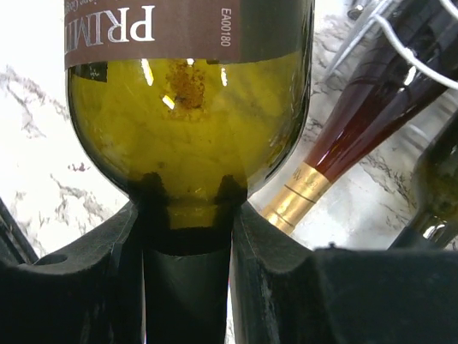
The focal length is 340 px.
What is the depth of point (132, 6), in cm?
7.0
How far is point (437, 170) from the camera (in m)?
0.250
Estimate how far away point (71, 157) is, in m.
0.348
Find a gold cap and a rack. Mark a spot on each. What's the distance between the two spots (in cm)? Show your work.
Gold cap: at (307, 184), depth ≈ 26.6 cm
Rack: at (376, 14), depth ≈ 18.8 cm
Gap in the image plane ≈ 10.5 cm
Depth gap = 26.6 - 18.8 = 7.8 cm
Straight-line distance = sqrt(gap in the image plane^2 + depth gap^2) = sqrt(10.5^2 + 7.8^2) = 13.1 cm
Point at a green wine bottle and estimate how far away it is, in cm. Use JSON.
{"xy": [446, 169], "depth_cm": 24.6}
